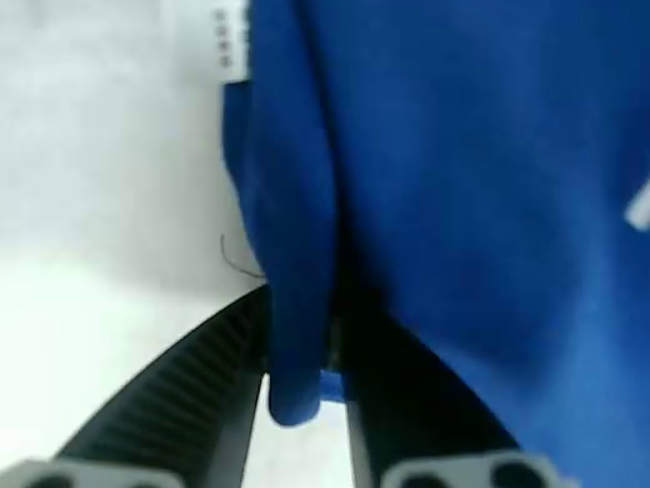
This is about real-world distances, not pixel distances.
The distance separating pixel column 535, row 476 and pixel column 280, row 209 is roughly 0.06 m.
The estimated distance from pixel column 221, row 153 to pixel column 296, row 222 is 0.02 m.
Between pixel column 535, row 476 and pixel column 153, row 344, the lens is nearest to pixel column 535, row 476.
Pixel column 351, row 163 lies at roughly 0.11 m from the camera.
As the crow flies, pixel column 153, row 344 to pixel column 284, row 1 is 0.08 m.
Pixel column 296, row 222 lies at roughly 0.11 m from the camera.
The distance from the camera to pixel column 221, row 153 is 0.11 m.
